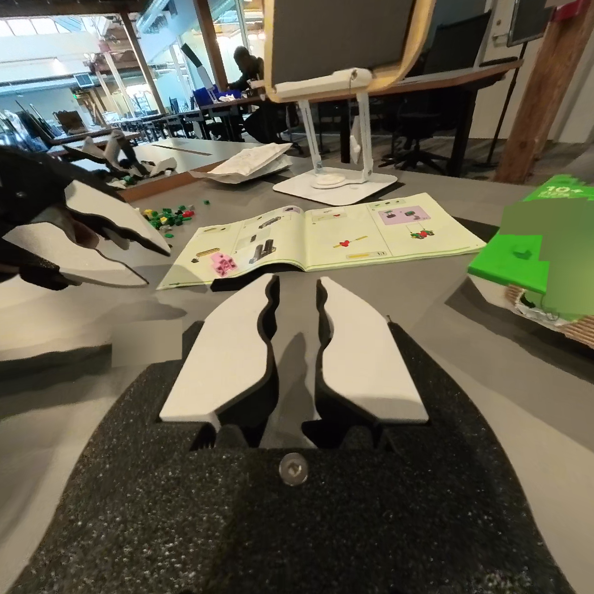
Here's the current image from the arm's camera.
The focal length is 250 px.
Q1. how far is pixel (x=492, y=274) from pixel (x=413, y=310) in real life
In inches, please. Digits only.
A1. 2.8

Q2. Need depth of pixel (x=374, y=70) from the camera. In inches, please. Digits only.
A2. 13.1

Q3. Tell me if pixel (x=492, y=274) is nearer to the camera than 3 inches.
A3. No

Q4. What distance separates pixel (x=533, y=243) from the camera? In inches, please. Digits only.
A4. 6.5

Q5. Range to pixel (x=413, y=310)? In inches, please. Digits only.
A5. 8.8

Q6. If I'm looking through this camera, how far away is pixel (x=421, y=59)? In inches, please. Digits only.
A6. 85.4

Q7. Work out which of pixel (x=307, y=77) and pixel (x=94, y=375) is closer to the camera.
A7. pixel (x=94, y=375)

